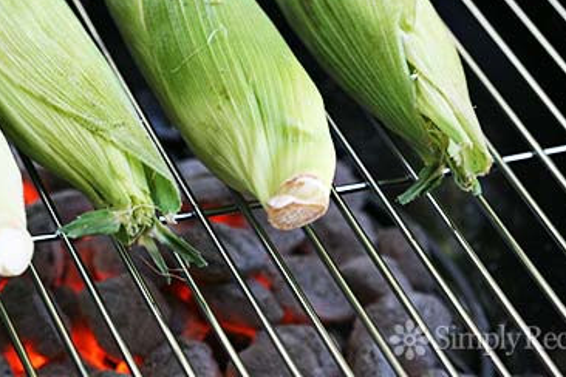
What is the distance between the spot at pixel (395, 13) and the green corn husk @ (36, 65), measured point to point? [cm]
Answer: Straight line: 18.0 cm.
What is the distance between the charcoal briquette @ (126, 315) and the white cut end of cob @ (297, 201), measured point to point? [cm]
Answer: Straight line: 13.6 cm.
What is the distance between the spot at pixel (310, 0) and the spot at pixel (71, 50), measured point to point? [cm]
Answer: Straight line: 12.9 cm.
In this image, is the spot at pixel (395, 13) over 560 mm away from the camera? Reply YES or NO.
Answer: YES.
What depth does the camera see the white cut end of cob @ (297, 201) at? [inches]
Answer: Estimated at 32.7 in.
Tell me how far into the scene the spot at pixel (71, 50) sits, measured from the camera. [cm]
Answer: About 91.8 cm from the camera.
